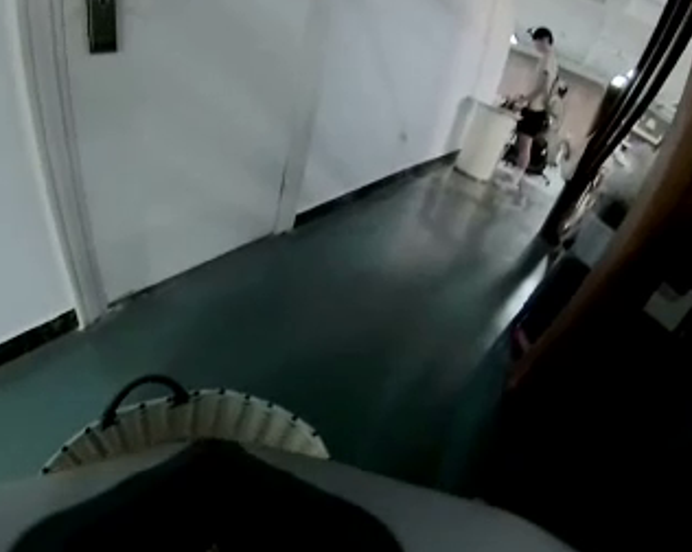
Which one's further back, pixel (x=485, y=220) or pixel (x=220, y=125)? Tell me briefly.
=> Of pixel (x=485, y=220) and pixel (x=220, y=125), the more distant from the viewpoint is pixel (x=485, y=220).
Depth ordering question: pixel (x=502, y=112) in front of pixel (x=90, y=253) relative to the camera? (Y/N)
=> N
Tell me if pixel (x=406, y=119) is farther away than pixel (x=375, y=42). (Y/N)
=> Y
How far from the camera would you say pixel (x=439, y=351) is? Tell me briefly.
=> Measured from the camera, pixel (x=439, y=351) is 4.5 ft away.
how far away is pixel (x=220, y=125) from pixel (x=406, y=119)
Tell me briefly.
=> The vector from pixel (x=406, y=119) to pixel (x=220, y=125) has a length of 5.7 ft.
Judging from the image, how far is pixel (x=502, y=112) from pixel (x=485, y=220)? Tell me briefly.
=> The straight-line distance between pixel (x=502, y=112) and pixel (x=485, y=220) is 4.9 ft.
